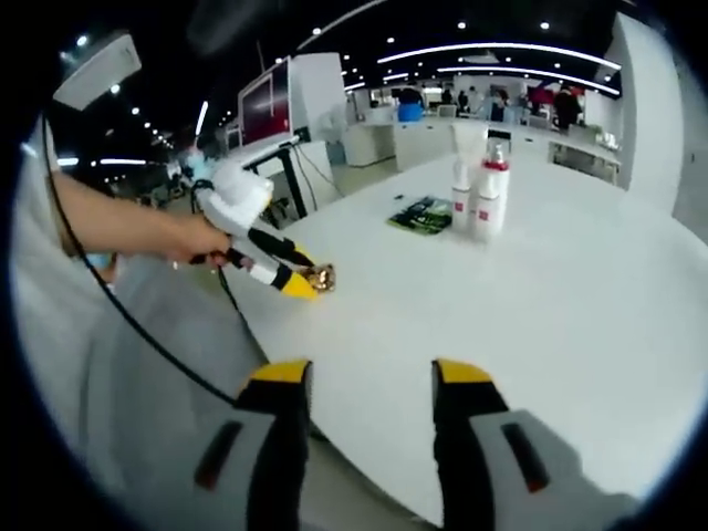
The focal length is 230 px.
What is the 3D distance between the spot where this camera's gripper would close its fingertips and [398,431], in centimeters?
9.8

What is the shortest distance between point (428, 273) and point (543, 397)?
0.220 m

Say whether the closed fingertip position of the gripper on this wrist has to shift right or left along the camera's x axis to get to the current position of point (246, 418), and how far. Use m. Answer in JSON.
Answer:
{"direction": "left", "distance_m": 0.052}

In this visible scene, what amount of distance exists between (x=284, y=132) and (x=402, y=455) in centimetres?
66.8

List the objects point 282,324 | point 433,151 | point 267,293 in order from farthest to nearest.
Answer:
point 433,151
point 267,293
point 282,324

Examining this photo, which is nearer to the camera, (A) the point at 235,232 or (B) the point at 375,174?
(A) the point at 235,232

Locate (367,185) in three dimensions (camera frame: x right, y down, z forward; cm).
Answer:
(-1.0, -92.7, 281.9)

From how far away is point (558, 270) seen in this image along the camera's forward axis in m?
0.264

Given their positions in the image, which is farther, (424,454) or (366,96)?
(366,96)

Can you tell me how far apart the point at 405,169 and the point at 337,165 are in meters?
1.575

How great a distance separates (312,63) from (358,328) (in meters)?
4.854

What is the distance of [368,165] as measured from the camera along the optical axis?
3602mm

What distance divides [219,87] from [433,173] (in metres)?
5.156

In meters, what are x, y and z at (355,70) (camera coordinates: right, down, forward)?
(-0.295, -4.294, 3.972)

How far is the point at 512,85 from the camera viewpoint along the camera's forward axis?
124.99 inches

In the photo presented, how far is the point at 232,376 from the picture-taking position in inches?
8.72

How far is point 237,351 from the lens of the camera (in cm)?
25.4

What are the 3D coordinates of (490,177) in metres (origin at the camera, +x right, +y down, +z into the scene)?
(0.178, -0.119, 0.289)

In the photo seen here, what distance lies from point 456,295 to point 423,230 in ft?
0.529

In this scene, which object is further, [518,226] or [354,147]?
[354,147]

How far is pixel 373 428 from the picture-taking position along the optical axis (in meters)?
0.162

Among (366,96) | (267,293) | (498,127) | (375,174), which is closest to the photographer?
(267,293)

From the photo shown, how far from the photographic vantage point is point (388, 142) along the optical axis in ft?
11.674

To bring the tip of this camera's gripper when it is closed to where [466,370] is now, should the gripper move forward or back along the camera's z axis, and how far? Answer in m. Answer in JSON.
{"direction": "back", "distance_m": 0.040}

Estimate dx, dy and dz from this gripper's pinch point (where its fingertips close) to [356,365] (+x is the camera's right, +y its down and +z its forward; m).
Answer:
(-0.023, 0.053, 0.090)

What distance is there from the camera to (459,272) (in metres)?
0.303

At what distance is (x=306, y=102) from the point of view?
3.444 meters
